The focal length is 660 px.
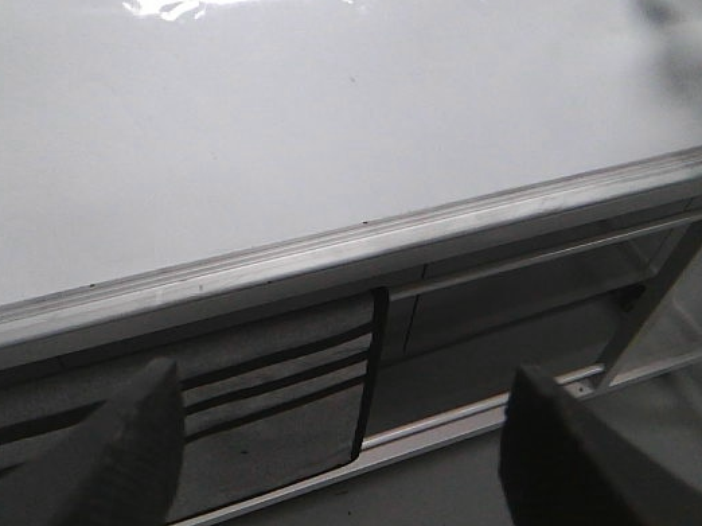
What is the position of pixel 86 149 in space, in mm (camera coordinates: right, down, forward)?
(-115, -49, 287)

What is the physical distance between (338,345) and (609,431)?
0.38 meters

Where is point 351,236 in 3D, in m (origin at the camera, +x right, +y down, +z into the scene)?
(0.000, -0.014, 0.341)

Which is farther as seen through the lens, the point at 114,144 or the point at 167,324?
the point at 167,324

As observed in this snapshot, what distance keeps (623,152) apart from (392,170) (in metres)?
0.15

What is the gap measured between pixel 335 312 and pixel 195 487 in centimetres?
22.6

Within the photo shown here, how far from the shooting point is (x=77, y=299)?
305mm

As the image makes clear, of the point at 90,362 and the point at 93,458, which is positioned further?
the point at 90,362

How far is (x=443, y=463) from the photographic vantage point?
43.53 inches

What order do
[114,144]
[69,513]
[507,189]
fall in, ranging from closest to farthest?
[69,513] → [114,144] → [507,189]

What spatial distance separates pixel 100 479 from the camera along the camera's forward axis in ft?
0.26

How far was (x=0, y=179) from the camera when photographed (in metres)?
0.28

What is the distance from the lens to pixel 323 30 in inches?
11.99

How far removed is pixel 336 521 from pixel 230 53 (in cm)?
88.7

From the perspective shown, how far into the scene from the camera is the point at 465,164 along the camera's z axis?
35.2cm

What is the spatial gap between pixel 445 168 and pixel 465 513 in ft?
2.77

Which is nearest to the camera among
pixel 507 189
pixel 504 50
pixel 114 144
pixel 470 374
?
pixel 114 144

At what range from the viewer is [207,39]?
11.37 inches

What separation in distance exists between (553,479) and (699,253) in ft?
1.81

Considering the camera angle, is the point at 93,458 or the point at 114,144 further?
the point at 114,144

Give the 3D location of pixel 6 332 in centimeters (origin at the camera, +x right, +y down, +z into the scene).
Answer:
(-15.3, 3.1, 29.8)

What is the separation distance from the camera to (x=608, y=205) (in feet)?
1.29

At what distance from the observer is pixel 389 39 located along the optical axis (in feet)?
1.04
